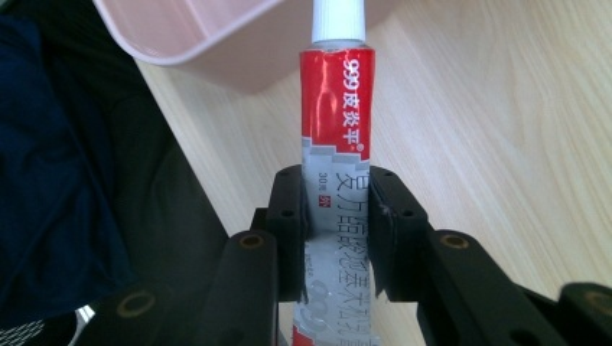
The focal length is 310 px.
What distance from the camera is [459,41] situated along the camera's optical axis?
0.233 metres

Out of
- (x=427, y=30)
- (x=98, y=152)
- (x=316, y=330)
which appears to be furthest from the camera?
(x=98, y=152)

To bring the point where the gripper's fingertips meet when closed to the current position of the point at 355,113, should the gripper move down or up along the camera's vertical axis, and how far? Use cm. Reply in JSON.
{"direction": "up", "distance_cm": 2.5}

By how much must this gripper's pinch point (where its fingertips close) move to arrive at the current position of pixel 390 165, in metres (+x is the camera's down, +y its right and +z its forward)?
(-0.015, 0.059, 0.137)

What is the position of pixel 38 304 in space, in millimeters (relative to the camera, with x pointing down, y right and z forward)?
(150, -304, 355)

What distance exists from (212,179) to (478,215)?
218 millimetres

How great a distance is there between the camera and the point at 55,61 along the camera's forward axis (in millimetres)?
330

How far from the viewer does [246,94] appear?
0.813ft

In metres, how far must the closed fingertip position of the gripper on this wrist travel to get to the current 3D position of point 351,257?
0.025

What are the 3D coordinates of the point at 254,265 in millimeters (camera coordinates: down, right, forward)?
(19, -10, 64)

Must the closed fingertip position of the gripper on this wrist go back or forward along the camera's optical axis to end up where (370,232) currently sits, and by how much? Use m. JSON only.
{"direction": "back", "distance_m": 0.019}

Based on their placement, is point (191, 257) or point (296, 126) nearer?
point (296, 126)

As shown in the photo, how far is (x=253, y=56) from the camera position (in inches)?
6.82

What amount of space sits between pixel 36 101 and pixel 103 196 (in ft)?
0.368

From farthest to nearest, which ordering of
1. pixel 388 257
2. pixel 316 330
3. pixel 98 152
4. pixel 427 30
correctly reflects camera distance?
pixel 98 152 → pixel 427 30 → pixel 316 330 → pixel 388 257

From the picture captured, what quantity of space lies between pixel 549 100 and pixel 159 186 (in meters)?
0.351

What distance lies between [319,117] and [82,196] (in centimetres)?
32.2

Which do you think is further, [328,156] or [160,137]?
[160,137]

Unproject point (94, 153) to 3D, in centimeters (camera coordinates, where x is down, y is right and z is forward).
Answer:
(-2.1, -21.6, 32.0)

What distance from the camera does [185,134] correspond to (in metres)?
0.263

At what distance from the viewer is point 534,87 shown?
0.757 feet

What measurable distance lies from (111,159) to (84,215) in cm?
6.3

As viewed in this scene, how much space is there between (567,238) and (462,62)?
15.9 centimetres

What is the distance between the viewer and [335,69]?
0.086 m

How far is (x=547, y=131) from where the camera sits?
234mm

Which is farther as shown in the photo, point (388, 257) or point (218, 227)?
point (218, 227)

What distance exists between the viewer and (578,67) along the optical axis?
22.6 centimetres
